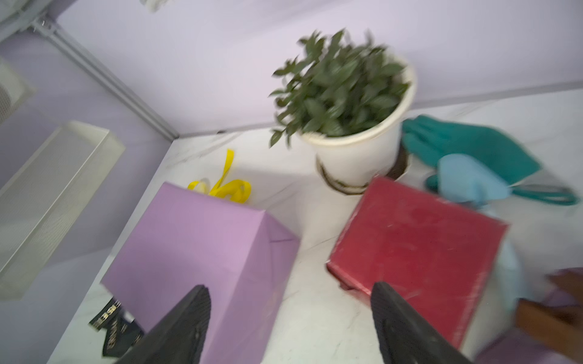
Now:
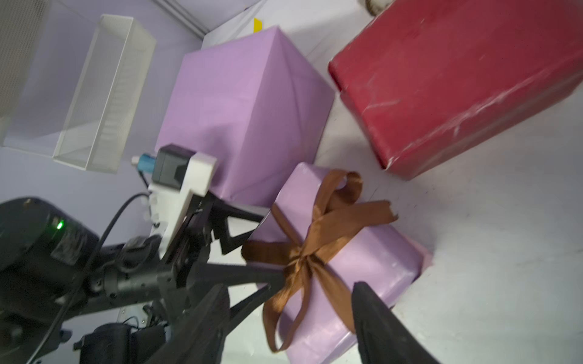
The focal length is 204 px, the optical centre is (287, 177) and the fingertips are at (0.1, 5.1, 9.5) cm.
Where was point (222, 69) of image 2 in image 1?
[206, 223]
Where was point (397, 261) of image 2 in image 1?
out of view
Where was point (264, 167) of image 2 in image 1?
[239, 331]
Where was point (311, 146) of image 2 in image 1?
[280, 293]
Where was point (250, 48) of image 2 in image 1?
[237, 219]
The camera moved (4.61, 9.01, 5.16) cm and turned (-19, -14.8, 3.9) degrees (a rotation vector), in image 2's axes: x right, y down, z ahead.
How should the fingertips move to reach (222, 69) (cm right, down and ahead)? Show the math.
In image 1: (206, 223)
Lens distortion: small, but non-square pixels can throw off triangulation
Estimated depth ≈ 24.8 cm
Right of the camera ≈ -8.0 cm
Down from the camera ≈ -12.3 cm
From the fingertips = (right, down, depth) − fingertips = (-8.0, -12.3, 24.8) − (0.1, 5.1, 9.5) = (-8.1, -17.4, 15.3) cm
Is that point where the fingertips would close? no
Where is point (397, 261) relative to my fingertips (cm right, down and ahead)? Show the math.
In image 1: out of view, so can't triangulate
Estimated depth ≈ 14.9 cm
Right of the camera ≈ 8.0 cm
Down from the camera ≈ 5.7 cm
From the fingertips = (right, down, depth) − fingertips = (8.0, 5.7, 14.9) − (0.1, 5.1, 9.5) = (7.9, 0.6, 5.4) cm
Is that point where the fingertips would close? no
